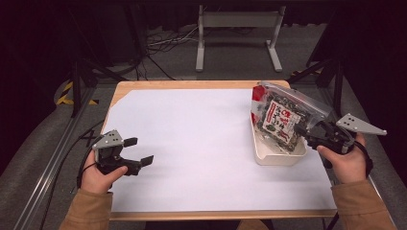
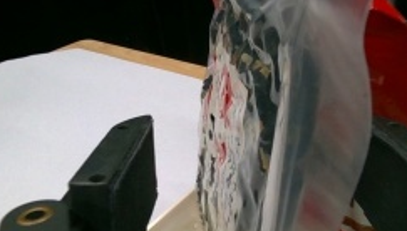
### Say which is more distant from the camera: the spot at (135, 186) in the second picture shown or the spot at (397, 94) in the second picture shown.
The more distant is the spot at (397, 94) in the second picture shown.

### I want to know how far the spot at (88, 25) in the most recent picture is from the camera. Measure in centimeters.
The depth is 148.2 centimeters.

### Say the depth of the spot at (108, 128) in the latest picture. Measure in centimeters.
Close to 45.8 centimeters.

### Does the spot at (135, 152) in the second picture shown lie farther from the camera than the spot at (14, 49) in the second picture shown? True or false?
False.

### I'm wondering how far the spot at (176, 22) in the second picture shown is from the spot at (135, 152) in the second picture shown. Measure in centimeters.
The distance is about 170.5 centimeters.

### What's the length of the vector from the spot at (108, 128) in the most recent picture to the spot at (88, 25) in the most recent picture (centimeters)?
Approximately 114.3 centimeters.

